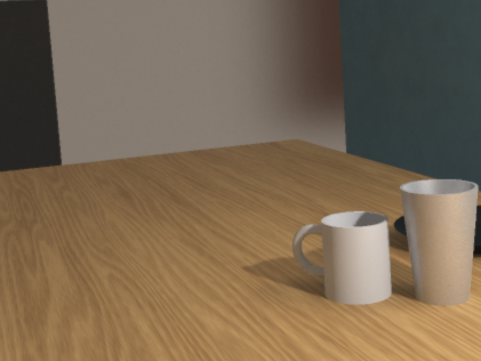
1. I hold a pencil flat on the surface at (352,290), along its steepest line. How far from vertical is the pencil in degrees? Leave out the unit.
0
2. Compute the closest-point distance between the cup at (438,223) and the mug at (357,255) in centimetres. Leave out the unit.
1.6
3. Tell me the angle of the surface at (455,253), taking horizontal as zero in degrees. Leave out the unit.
84
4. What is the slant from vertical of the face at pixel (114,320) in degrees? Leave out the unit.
90
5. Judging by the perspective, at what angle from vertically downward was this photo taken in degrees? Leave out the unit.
79
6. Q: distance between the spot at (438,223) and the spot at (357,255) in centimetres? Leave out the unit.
8.3
